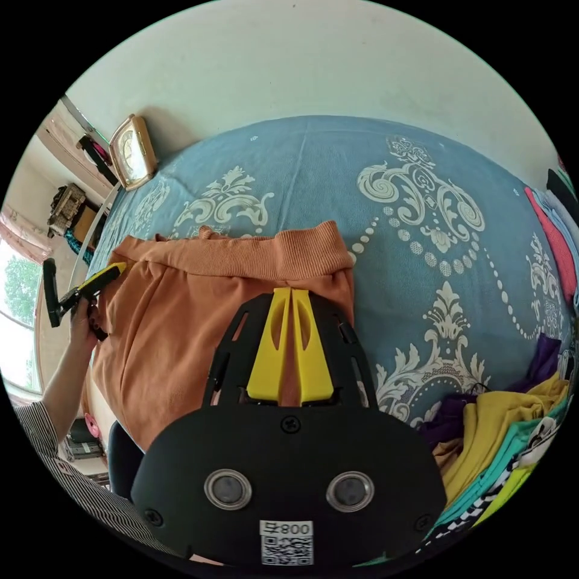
Operator: How far does the spot at pixel x=257, y=184 lie from the point of view of this shot?
Robot: roughly 31.2 cm
Operator: How far does the spot at pixel x=434, y=240 lie from the point of view of this shot?
Robot: roughly 19.8 cm
Operator: How far does the spot at pixel x=365, y=276 lie from the point of view of this shot?
Robot: roughly 21.2 cm
Operator: How far does the spot at pixel x=428, y=356 lie from the point of view of this shot?
Robot: roughly 16.2 cm
